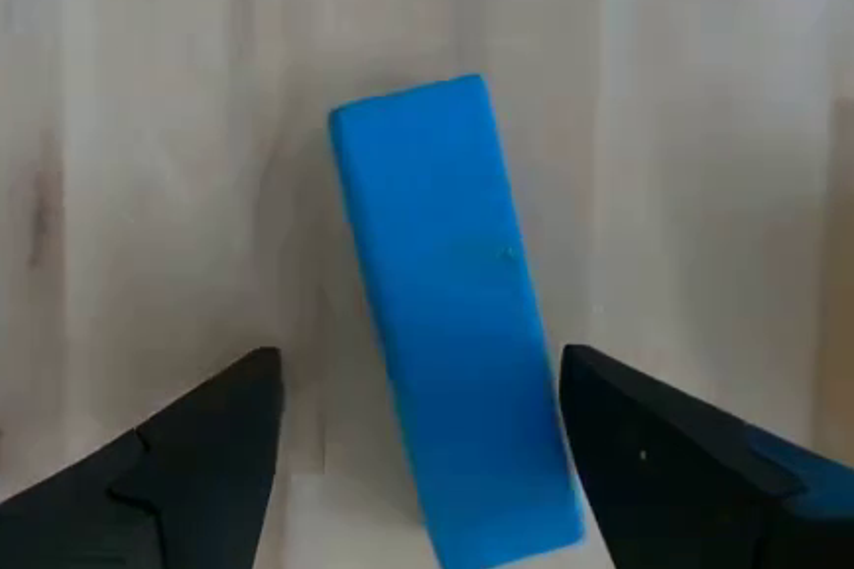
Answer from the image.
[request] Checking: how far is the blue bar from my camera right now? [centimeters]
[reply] 9.9 centimetres
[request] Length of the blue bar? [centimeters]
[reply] 7.6 centimetres
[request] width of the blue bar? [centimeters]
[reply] 2.5 centimetres
